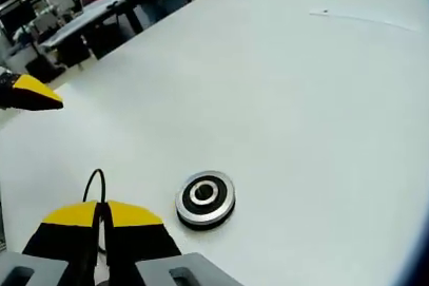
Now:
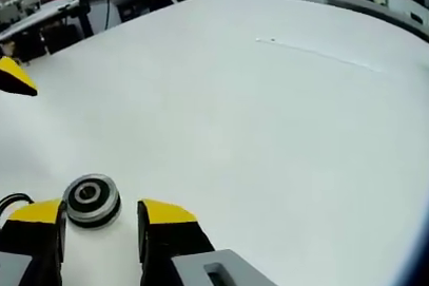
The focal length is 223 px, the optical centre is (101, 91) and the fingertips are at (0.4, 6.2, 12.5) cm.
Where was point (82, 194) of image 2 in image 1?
[197, 195]
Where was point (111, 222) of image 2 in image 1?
[225, 220]
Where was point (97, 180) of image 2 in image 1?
[213, 179]
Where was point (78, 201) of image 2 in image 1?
[194, 202]
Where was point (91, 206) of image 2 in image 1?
[207, 207]
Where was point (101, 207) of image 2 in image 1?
[219, 208]
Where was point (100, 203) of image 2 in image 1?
[218, 203]
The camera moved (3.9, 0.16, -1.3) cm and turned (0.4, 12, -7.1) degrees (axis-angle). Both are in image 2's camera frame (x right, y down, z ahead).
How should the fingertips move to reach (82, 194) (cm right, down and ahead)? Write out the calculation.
Same point in image 1: (197, 195)
Lens distortion: too large to triangulate
Depth by eye: about 14.8 cm
Right of the camera: about -1.3 cm
Down from the camera: about 7.4 cm
From the fingertips = (right, down, depth) - fingertips = (-1.3, 7.4, 14.8) - (0.4, 6.2, 12.5) = (-1.7, 1.2, 2.3) cm
Would closing now pinch that exact spot? no
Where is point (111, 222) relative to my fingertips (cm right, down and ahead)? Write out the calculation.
Same point in image 1: (225, 220)
Lens distortion: too large to triangulate
Depth by eye: about 14.1 cm
Right of the camera: about 0.7 cm
Down from the camera: about 9.4 cm
From the fingertips = (right, down, depth) - fingertips = (0.7, 9.4, 14.1) - (0.4, 6.2, 12.5) = (0.3, 3.2, 1.6) cm
Would closing now pinch that exact spot? no
